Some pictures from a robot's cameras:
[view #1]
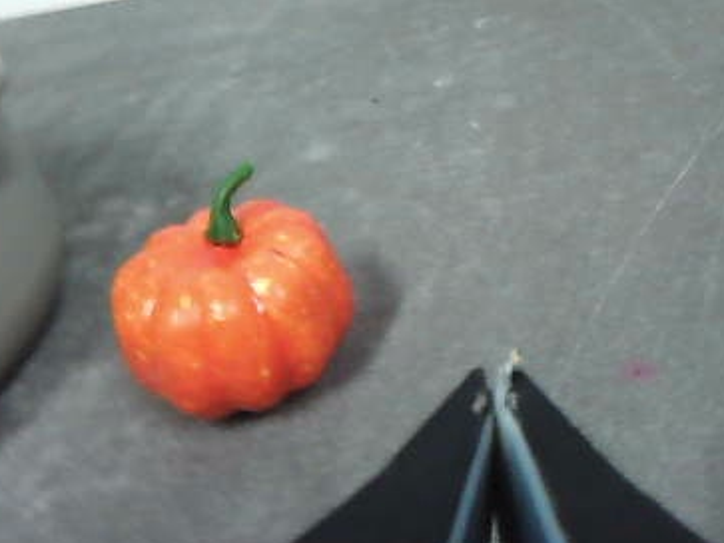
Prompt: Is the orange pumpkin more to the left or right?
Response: left

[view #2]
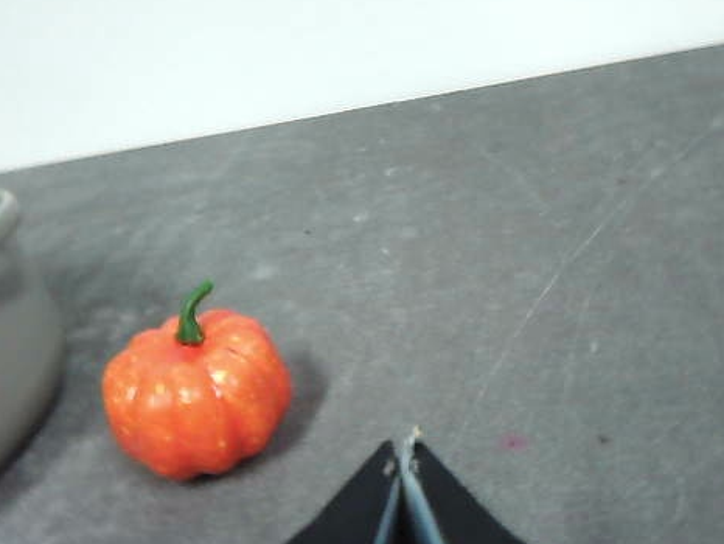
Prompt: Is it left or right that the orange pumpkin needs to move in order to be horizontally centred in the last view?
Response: right

